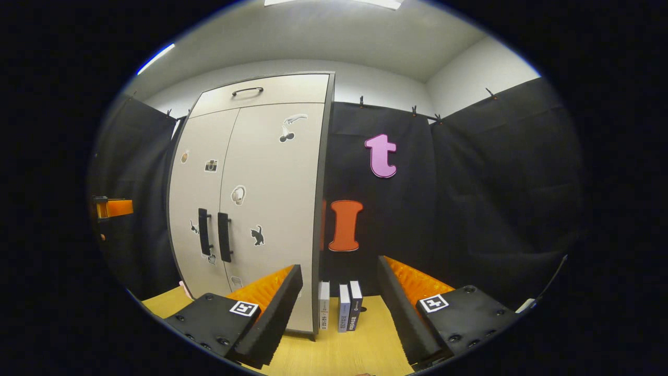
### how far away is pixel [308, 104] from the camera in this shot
0.399 m

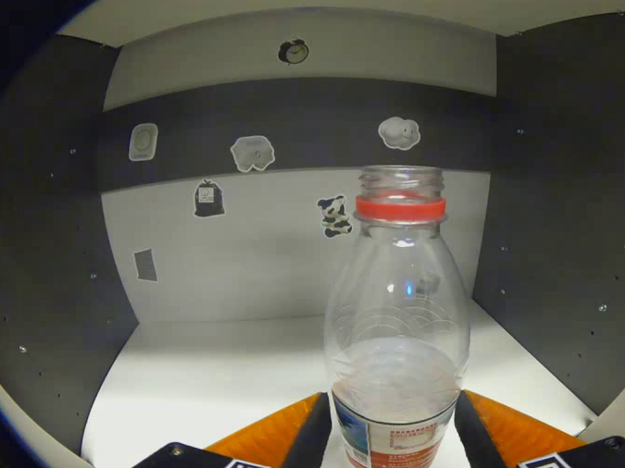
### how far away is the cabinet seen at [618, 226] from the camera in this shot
0.134 m

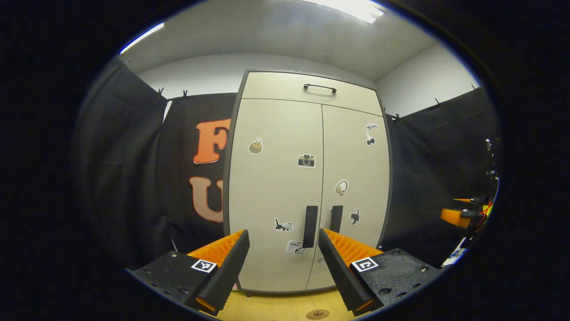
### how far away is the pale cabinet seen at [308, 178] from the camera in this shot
0.358 m

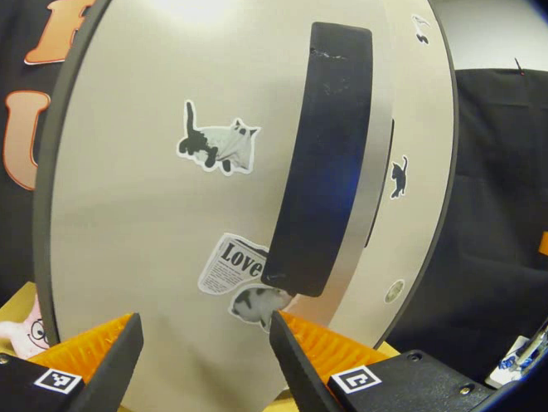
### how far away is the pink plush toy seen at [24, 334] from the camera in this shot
0.241 m

